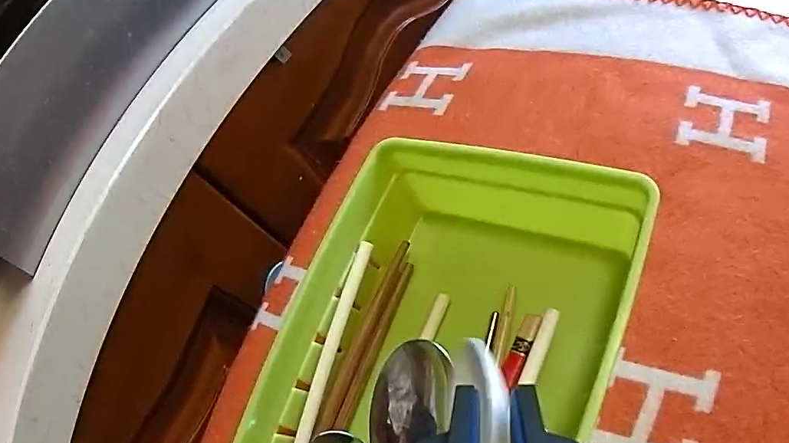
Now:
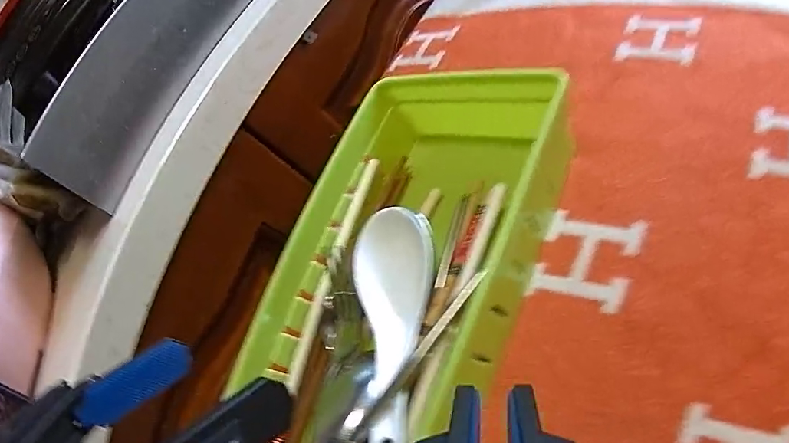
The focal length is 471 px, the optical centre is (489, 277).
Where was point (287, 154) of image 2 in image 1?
[245, 201]
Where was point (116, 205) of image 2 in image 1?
[36, 263]
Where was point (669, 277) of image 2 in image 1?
[743, 441]
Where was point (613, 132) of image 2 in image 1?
[678, 244]
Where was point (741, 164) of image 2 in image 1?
out of view
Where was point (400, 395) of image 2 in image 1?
out of view
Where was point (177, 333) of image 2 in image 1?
[115, 421]
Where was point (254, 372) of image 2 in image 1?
out of view
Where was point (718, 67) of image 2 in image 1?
out of view
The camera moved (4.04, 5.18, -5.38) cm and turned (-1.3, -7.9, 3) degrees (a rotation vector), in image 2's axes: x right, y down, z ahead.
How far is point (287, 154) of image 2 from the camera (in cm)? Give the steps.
Same point in image 1: (245, 201)
Lens distortion: too large to triangulate
Depth ≈ 35.0 cm
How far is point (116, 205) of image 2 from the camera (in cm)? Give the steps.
Same point in image 1: (36, 263)
Lens distortion: too large to triangulate
Depth ≈ 25.6 cm
